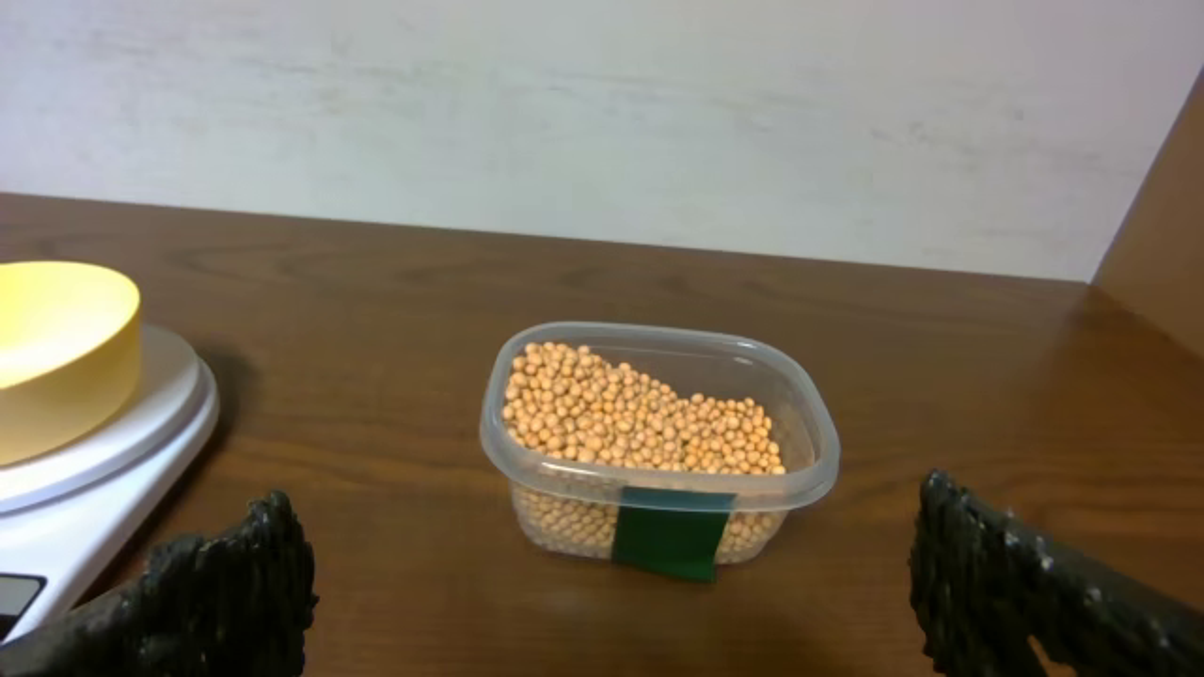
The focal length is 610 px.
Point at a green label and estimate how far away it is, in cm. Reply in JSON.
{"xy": [666, 538], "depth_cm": 26.9}
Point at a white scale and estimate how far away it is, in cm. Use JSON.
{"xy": [81, 491], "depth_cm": 26.8}
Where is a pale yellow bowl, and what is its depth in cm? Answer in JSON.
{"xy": [68, 301], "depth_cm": 30.8}
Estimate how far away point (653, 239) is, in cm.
62.1
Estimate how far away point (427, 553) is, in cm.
28.6
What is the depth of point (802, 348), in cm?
47.1
